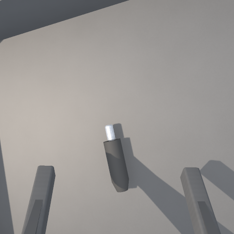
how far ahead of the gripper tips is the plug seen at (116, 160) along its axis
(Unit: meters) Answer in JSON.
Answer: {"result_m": 0.017}
